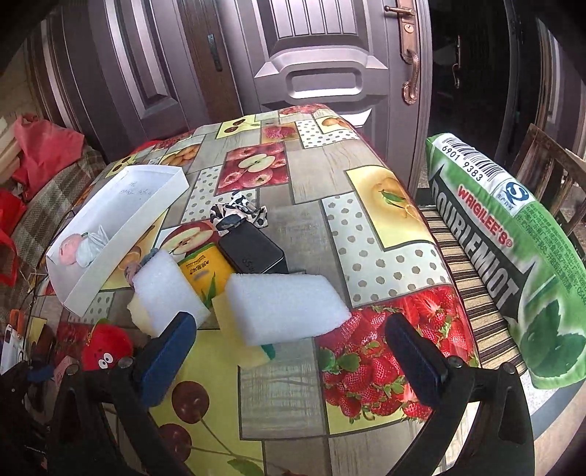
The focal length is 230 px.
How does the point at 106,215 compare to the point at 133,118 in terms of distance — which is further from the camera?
the point at 133,118

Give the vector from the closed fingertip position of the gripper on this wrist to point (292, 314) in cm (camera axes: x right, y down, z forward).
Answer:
(0.0, 0.8, 1.9)

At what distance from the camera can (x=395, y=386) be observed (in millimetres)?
134

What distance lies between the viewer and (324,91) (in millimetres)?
704

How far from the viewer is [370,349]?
15.9 cm

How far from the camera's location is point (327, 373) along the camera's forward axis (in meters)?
0.15

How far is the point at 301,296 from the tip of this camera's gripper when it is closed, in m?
0.03

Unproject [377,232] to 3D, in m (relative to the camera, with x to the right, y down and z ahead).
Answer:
(0.096, -0.017, 0.236)

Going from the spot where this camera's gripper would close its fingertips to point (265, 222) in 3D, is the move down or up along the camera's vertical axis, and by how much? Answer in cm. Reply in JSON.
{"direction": "up", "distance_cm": 6.4}

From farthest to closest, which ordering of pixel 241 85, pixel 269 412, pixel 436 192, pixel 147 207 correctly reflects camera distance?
pixel 241 85
pixel 436 192
pixel 147 207
pixel 269 412

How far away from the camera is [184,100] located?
2.253 ft

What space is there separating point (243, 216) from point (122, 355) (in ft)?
0.60

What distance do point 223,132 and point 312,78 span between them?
441mm

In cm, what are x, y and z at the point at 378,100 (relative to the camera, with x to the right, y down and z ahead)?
(35.3, -59.1, 71.7)

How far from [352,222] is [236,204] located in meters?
0.13

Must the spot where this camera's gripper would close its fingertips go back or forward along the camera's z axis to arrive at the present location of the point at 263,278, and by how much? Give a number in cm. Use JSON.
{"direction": "forward", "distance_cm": 2.6}

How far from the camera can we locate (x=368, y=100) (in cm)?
72.2

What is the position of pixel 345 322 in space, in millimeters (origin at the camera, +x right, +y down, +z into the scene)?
(46, 63, 180)

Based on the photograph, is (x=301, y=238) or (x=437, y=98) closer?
(x=301, y=238)

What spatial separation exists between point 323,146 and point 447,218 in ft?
1.10

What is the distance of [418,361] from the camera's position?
0.229 feet

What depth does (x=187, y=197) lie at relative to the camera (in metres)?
0.35

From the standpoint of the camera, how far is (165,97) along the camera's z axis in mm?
667

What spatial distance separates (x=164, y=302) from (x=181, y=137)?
58.5cm

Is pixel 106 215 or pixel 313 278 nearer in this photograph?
pixel 313 278

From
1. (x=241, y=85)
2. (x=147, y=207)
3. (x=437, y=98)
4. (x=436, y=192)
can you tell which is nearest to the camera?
(x=147, y=207)
